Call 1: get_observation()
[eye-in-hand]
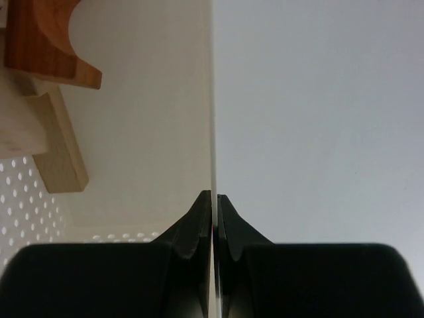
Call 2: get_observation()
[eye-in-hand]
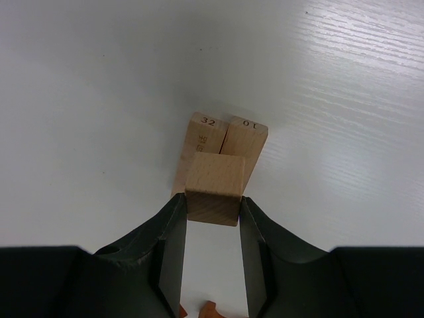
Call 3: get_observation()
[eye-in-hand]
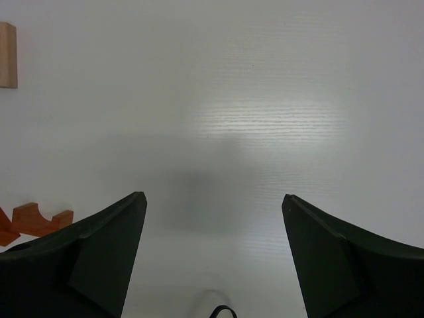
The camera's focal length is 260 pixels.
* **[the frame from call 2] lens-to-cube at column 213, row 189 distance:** 5 inches.
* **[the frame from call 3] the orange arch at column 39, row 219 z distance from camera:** 13 inches.
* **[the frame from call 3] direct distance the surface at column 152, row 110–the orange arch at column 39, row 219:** 8 inches.
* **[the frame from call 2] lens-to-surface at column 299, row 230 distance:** 8 inches.
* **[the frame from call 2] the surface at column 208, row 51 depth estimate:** 6 inches.
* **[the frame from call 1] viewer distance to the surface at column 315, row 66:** 21 inches.
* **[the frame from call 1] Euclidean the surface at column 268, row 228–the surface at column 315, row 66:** 17 inches.
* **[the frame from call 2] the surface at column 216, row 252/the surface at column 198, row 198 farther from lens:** The surface at column 216, row 252.
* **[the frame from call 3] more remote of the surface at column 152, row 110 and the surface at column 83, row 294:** The surface at column 152, row 110.
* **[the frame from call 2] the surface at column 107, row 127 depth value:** 8 inches.
